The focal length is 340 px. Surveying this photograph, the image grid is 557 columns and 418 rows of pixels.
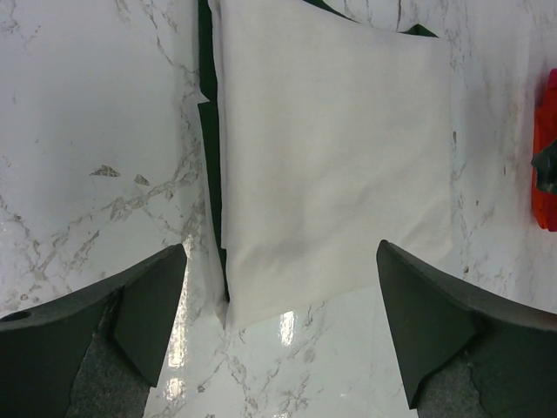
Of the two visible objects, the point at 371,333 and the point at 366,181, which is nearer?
the point at 366,181

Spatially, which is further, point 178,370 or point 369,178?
point 369,178

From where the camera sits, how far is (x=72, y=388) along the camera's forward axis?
0.233ft

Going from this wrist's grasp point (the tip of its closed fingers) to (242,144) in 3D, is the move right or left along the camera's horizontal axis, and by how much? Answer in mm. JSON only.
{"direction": "left", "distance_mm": 24}

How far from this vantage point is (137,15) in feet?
0.65

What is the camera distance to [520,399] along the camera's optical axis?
0.207 feet

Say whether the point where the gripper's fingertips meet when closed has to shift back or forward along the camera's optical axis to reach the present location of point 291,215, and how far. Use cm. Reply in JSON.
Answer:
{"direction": "forward", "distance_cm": 8.6}

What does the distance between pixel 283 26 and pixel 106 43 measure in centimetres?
10.9

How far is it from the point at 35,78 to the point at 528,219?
602mm

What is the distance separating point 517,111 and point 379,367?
391 millimetres

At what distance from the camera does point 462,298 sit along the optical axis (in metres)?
0.09

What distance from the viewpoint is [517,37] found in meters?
0.45

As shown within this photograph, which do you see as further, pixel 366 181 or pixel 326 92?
pixel 366 181

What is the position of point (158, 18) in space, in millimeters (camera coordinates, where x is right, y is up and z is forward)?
(-76, 116, 205)

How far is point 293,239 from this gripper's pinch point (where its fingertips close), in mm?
89

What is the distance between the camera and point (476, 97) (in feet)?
1.33

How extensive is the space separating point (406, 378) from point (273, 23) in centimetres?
21.4

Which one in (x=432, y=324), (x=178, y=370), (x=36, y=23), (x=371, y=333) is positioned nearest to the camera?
(x=432, y=324)

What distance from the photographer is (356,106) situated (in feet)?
0.85

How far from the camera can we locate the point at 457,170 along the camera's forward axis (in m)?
0.39

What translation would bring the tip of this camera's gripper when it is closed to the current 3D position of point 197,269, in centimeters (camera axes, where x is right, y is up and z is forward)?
(-5.6, -2.1, 8.0)

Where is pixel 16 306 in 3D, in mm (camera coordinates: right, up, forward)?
(-139, -50, 176)

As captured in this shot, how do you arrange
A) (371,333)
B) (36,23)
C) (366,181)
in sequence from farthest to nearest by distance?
(371,333)
(366,181)
(36,23)

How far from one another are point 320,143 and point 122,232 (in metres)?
0.14

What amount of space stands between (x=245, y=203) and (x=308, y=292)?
84mm

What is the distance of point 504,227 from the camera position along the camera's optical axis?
0.47m

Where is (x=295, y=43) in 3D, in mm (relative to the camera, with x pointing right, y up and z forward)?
(8, 113, 230)
